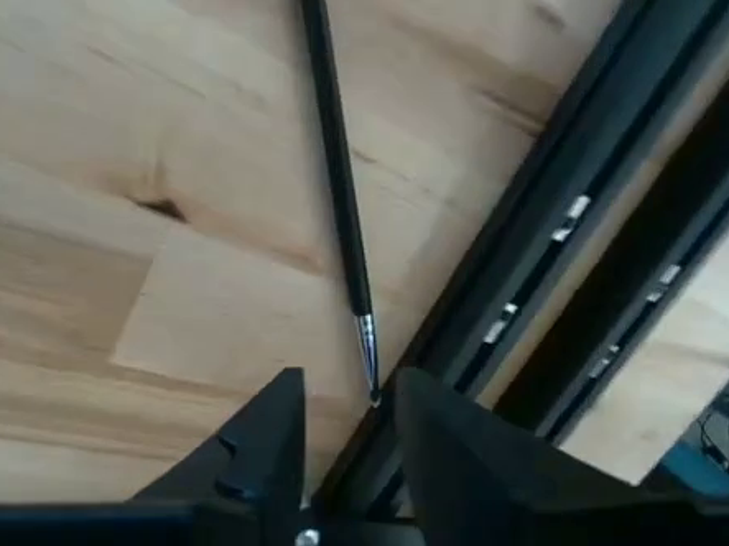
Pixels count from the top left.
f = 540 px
<question>Is the gripper currently to the right of the black frame rail at (545, 249), so that it must move left? (Y/N)</question>
<answer>N</answer>
<question>In this camera frame, is the black frame rail at (545, 249) above or below where the gripper is pointing, i.e. should it move up or down?</question>
<answer>up</answer>
<question>what's the forward distance to the black frame rail at (545, 249) from the fingertips along the tool axis
[centimeters] A rough figure will do.</question>
<answer>6 cm</answer>
